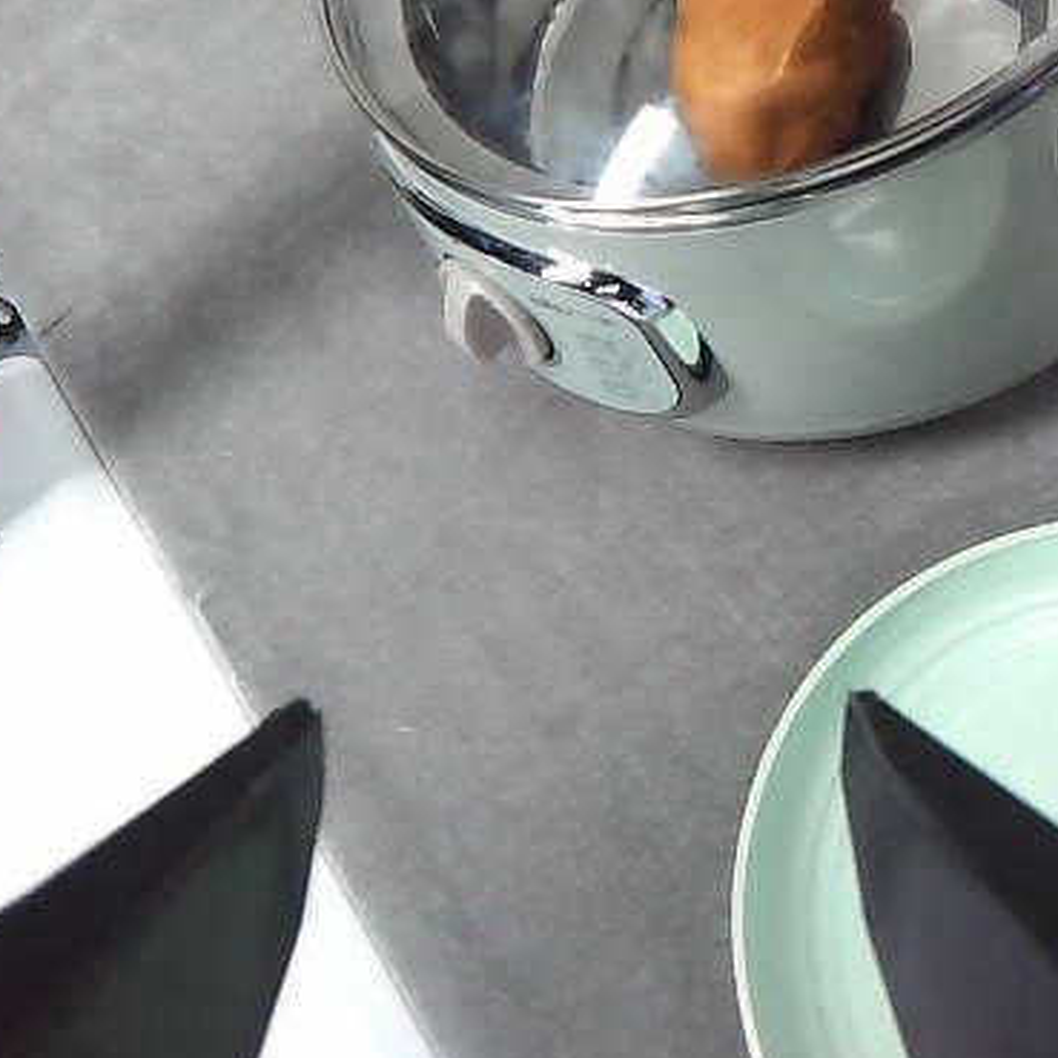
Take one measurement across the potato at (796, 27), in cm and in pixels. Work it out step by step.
True size ≈ 6.2 cm
Endpoints: (676, 21), (891, 32)
Apparent size = sqrt((891 - 676)^2 + (32 - 21)^2) = 215 px
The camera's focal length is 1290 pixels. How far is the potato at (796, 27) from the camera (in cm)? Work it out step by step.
Distance from the camera = focal length * true size / apparent size = 1290 * 6.2 / 215 = 37.2 cm
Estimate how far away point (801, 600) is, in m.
0.381
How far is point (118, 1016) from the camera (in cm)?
8.0
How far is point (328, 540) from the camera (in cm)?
45.3
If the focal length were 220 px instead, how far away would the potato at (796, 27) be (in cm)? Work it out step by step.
Distance from the camera = focal length * true size / apparent size = 220 * 6.2 / 215 = 6.3 cm
